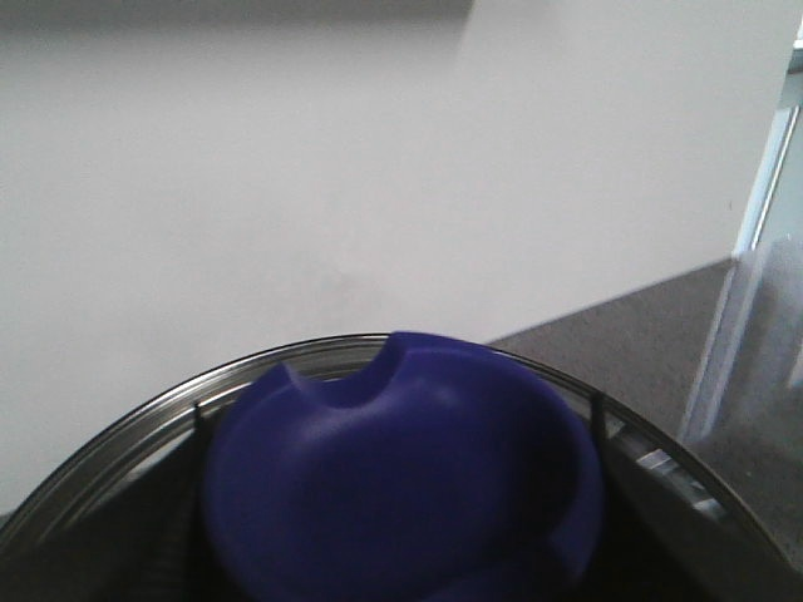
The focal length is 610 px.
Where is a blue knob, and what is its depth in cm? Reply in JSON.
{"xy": [430, 475], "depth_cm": 9.0}
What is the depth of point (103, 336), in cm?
36.3
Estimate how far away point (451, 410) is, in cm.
9.6
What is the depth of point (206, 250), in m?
0.373
